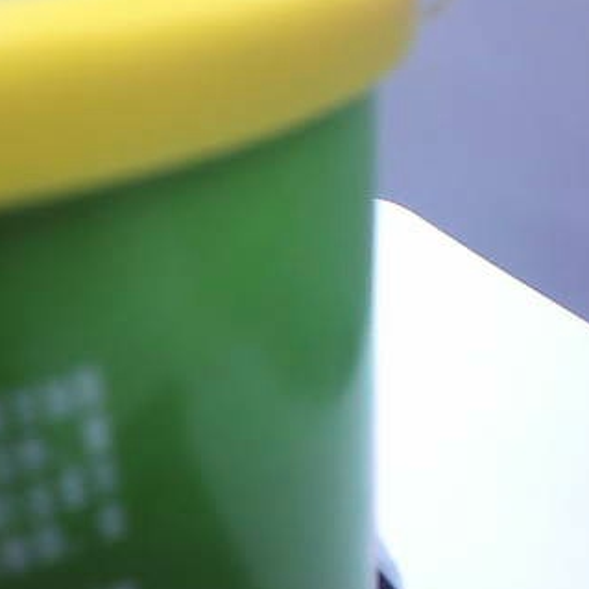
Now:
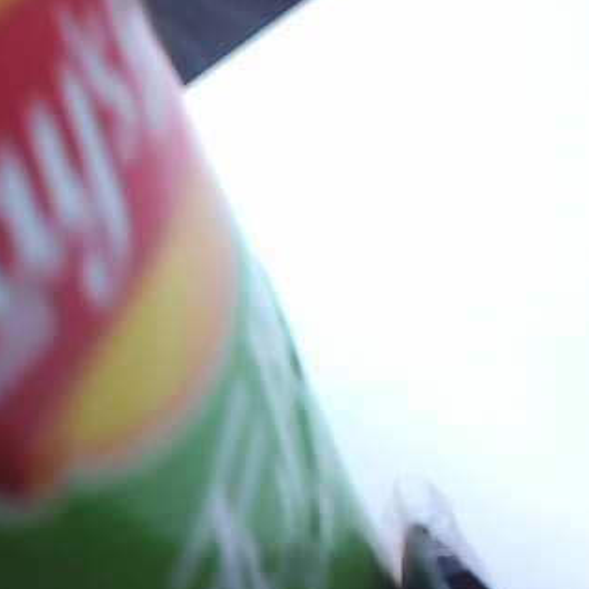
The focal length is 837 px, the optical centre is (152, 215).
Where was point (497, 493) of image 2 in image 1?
out of view
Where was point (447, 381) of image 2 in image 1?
out of view
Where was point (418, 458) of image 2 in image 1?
out of view
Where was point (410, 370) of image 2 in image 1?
out of view
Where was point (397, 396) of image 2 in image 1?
out of view
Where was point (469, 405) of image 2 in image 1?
out of view
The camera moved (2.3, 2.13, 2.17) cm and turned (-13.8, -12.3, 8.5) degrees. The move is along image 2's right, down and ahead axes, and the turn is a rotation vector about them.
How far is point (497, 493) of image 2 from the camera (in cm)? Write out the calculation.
In image 1: out of view, so can't triangulate
Depth ≈ 19.2 cm
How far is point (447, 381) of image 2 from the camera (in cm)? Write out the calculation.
In image 1: out of view, so can't triangulate
Depth ≈ 21.8 cm
